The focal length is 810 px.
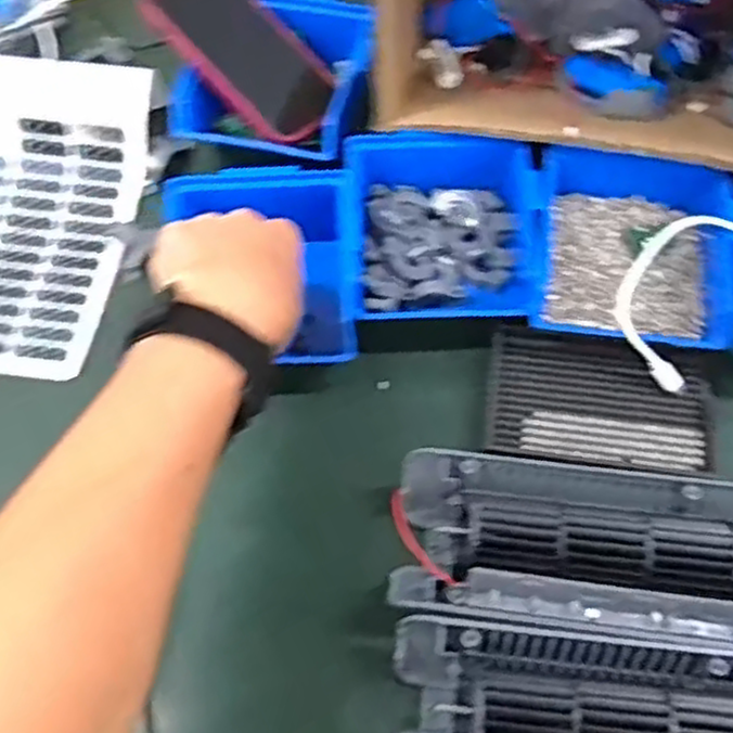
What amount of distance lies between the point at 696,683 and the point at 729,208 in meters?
0.293

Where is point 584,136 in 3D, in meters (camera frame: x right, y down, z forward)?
(0.139, -0.146, 0.520)

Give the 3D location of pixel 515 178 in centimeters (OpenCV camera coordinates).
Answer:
(9.7, -12.1, 52.9)

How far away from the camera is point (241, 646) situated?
456 millimetres

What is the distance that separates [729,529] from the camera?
1.371ft

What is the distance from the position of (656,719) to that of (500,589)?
0.301ft

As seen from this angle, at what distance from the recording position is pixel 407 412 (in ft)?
1.678

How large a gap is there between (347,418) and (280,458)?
1.95 inches

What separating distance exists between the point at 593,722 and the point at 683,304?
27.2cm

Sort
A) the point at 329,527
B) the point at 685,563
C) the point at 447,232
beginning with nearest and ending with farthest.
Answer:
the point at 685,563
the point at 329,527
the point at 447,232

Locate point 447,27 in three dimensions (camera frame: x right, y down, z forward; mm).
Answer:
(57, -236, 576)

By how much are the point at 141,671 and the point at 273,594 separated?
18.6 centimetres

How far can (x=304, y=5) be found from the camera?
24.04 inches

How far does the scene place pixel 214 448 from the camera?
0.343 m

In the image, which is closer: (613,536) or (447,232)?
(613,536)

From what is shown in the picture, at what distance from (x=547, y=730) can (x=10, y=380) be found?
396mm

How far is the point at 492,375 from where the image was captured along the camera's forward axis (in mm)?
509

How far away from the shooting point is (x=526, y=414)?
0.501 metres

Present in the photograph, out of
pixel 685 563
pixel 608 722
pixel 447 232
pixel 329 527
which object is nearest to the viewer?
pixel 608 722

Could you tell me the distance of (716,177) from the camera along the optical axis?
0.525 meters

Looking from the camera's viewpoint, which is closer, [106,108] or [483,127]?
[483,127]

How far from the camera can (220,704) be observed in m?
0.438

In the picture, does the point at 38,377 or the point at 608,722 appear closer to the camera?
the point at 608,722
